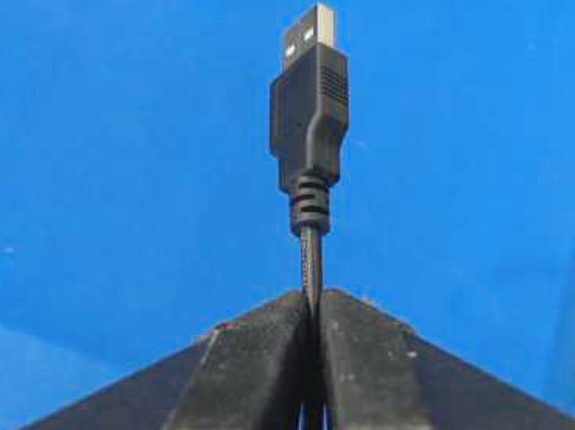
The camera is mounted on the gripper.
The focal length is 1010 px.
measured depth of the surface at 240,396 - 4.3in.
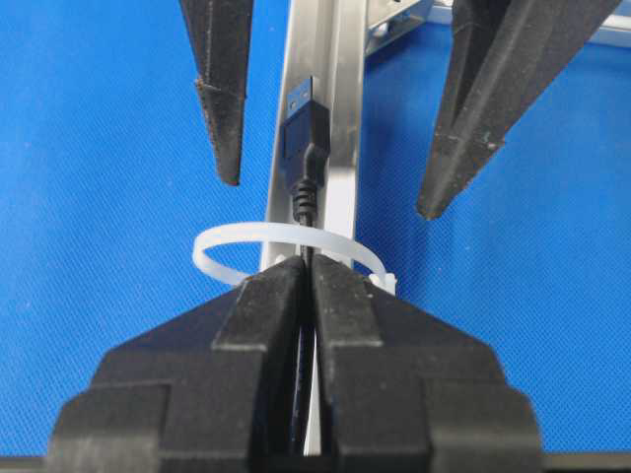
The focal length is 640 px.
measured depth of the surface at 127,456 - 3.1in.
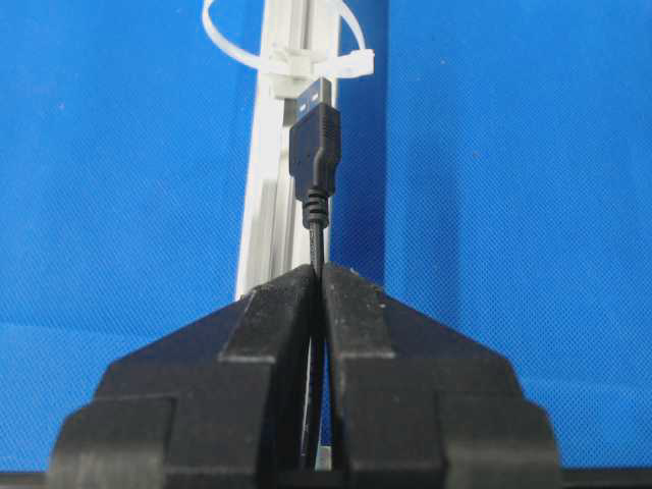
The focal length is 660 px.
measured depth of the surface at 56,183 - 9.8in.
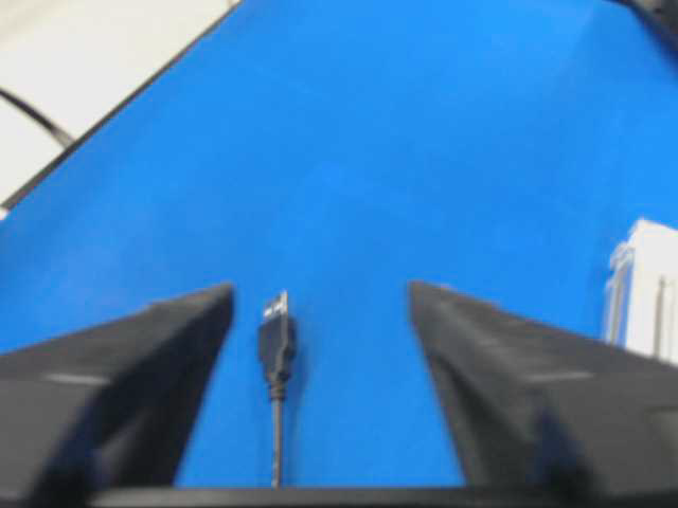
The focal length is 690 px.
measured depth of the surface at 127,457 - 3.3in.
